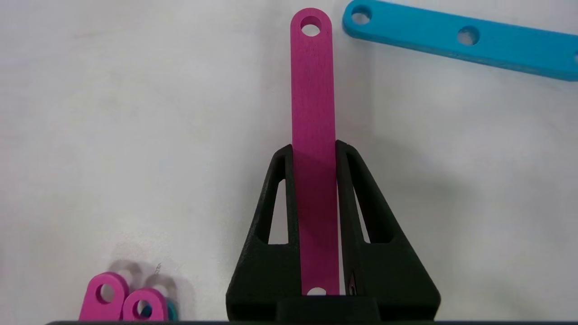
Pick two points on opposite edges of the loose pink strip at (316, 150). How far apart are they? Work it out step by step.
True size ~ 1.8 cm
Endpoints: (293, 152), (335, 150)
Size in pixels = sqrt((335 - 293)**2 + (152 - 150)**2) = 42 px
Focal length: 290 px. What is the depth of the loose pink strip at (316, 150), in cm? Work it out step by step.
Distance = focal length * true size / size in pixels = 290 * 1.8 / 42 = 12.4 cm
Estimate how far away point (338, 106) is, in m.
0.147
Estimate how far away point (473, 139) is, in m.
0.139
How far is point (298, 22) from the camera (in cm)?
13.2
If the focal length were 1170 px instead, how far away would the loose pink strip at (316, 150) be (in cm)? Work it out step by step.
Distance = focal length * true size / size in pixels = 1170 * 1.8 / 42 = 50.1 cm
